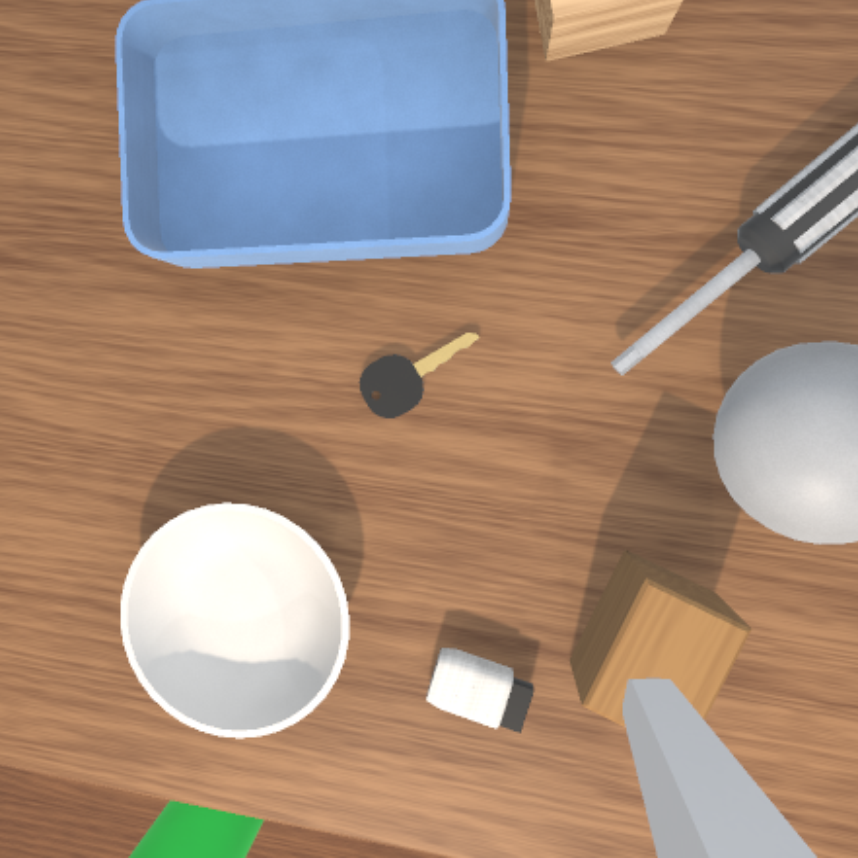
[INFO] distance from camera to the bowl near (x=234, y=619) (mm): 382
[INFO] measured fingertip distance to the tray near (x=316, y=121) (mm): 298
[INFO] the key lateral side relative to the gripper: right
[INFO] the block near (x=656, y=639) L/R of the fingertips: right
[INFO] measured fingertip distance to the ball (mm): 241
